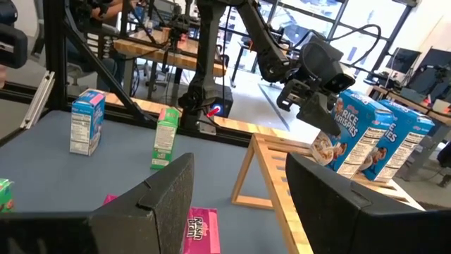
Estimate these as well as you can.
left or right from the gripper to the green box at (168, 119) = Left.
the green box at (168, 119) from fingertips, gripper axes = 12.6 centimeters left, 9.5 centimeters down, 36.1 centimeters forward.
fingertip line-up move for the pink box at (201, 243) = 3.4 centimeters left, 14.4 centimeters down.
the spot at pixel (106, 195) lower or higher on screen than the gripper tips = Lower.
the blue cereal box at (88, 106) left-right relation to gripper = Left.
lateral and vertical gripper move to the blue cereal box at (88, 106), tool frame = 27.5 centimeters left, 6.1 centimeters down.
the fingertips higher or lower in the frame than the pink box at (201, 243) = Higher.
